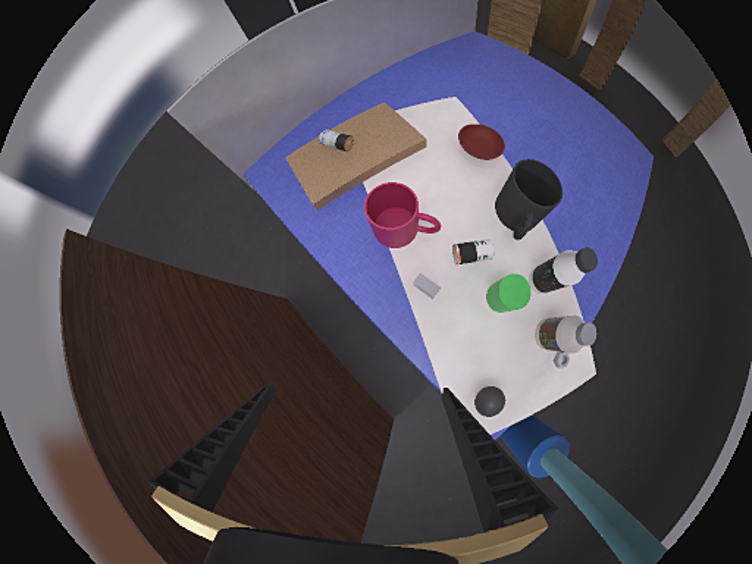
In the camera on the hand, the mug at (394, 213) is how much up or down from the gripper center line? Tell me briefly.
Offset is 4.6 in up.
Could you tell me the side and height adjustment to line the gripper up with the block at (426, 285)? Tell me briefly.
The offset is 3.3 in to the right and 0.3 in up.
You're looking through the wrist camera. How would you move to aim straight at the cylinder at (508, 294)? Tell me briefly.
7.6 in to the right and 0.2 in up, then it's aligned.
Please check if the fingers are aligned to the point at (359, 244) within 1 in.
nope
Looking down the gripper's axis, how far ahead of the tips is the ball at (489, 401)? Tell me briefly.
5.9 in ahead.
